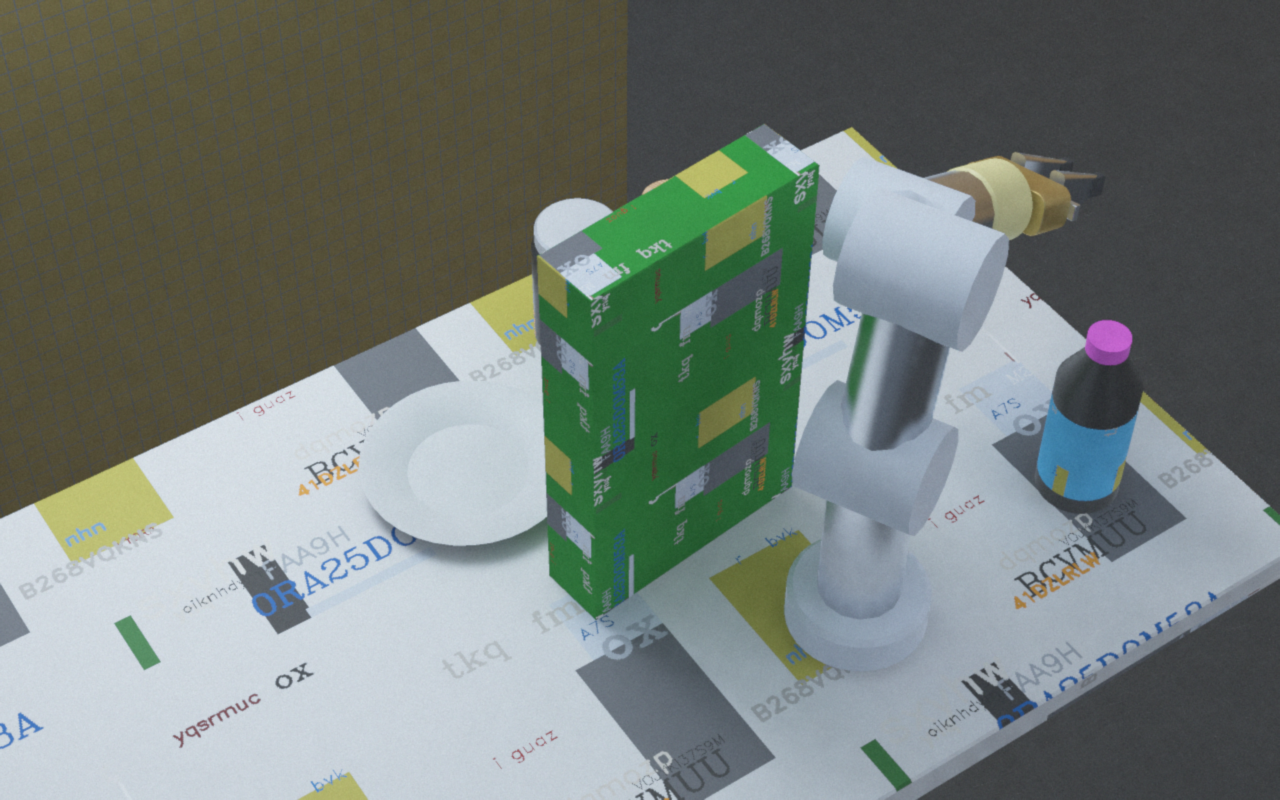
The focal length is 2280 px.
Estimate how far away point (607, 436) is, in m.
1.449
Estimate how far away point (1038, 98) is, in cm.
318.3
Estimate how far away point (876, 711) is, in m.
1.533
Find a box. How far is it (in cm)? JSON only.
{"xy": [674, 366], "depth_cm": 145.4}
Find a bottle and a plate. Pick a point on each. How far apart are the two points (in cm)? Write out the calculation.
Bottle: pixel (1090, 422), depth: about 157.7 cm
Plate: pixel (458, 463), depth: about 167.2 cm
Gap in the image plane: about 44.5 cm
Depth gap = 167.2 - 157.7 = 9.5 cm
Total distance = sqrt(gap in the image plane^2 + depth gap^2) = sqrt(44.5^2 + 9.5^2) = 45.5 cm
